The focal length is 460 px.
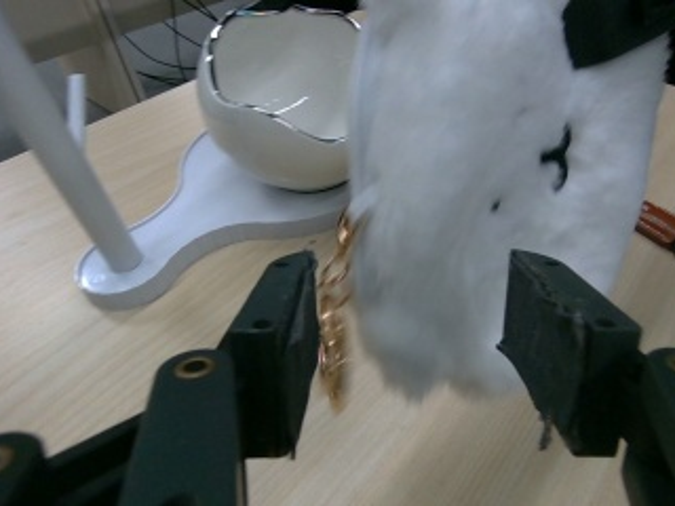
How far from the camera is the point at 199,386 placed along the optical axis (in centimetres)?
6.4

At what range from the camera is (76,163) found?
0.238m

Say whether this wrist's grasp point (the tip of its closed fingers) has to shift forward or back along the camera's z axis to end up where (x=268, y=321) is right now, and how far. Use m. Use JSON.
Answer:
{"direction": "back", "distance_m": 0.036}

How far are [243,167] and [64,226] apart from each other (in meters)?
0.147

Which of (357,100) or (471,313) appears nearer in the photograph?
(357,100)

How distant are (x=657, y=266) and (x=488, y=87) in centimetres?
23.8

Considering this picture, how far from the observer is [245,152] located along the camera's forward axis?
0.926 ft

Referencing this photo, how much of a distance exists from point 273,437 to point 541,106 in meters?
0.115

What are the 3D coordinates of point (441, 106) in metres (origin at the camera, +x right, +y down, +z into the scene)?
(0.023, -0.032, 0.098)

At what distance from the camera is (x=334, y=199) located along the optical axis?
1.044 ft

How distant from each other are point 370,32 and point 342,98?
0.642 feet

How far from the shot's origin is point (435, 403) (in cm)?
22.3

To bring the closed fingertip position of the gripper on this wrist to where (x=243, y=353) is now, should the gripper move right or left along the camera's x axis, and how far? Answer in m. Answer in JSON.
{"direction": "left", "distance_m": 0.034}

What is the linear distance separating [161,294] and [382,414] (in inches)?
6.11

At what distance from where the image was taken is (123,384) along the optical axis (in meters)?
0.246

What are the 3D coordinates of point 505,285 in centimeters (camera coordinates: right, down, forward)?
(5.3, 1.0, 14.0)

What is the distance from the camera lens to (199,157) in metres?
0.367

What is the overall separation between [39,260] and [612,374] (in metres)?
0.349

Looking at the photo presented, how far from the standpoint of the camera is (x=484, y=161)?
4.49 inches

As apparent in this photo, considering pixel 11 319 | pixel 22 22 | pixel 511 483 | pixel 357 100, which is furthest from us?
pixel 22 22

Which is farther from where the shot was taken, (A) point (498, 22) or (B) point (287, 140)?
(B) point (287, 140)

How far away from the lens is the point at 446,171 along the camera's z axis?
10.3 centimetres

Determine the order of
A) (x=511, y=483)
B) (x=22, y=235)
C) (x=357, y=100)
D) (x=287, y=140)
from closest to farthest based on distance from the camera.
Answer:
(x=357, y=100) < (x=511, y=483) < (x=287, y=140) < (x=22, y=235)

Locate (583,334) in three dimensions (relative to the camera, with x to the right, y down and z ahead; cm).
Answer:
(3.9, 1.3, 6.9)

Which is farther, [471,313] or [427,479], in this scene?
[427,479]

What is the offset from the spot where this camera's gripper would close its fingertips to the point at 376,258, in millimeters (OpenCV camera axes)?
(-10, -5, -5)

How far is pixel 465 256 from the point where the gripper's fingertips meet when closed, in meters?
0.022
